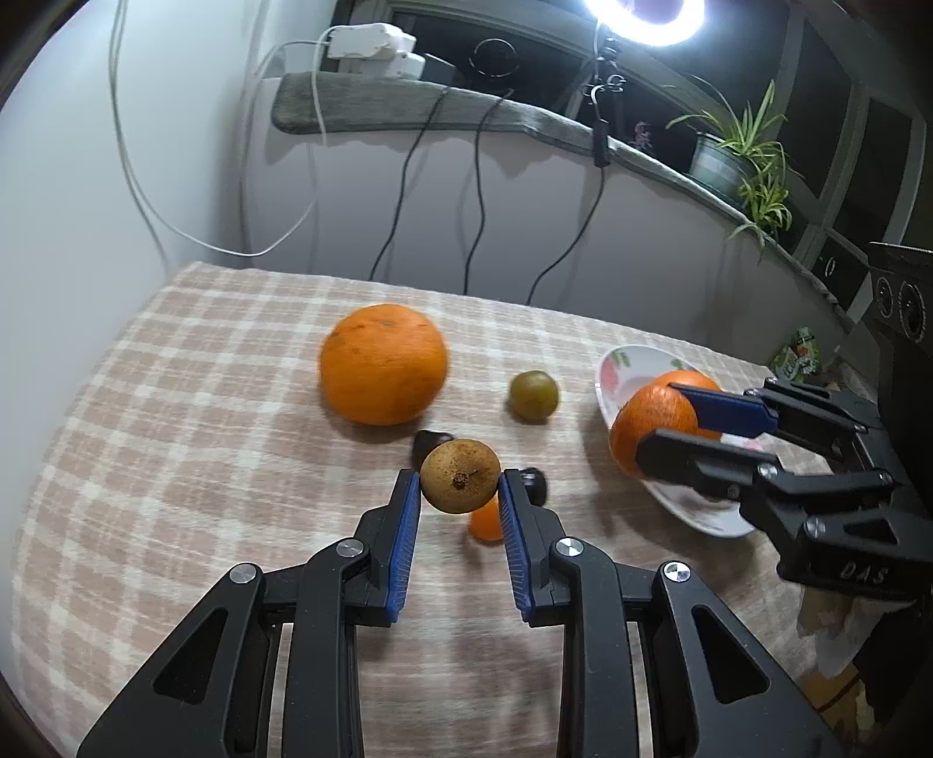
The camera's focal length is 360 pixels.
1. If the small round brown fruit near (461, 469) and the small orange fruit near (656, 406) traded places, would the small round brown fruit near (461, 469) end up to the right or left of the small orange fruit near (656, 406)?
right
2. If a person has spotted the small orange fruit near (656, 406), is looking leftward in the picture the right advice for finding the small round brown fruit near (461, 469)?
yes
3. Dragging both straight at the camera, does the green fruit near (532, 390) reach it after the small round brown fruit near (461, 469)?
yes
4. Would the green fruit near (532, 390) need a longer hook than the small orange fruit near (656, 406) to pull it in to the camera?
yes
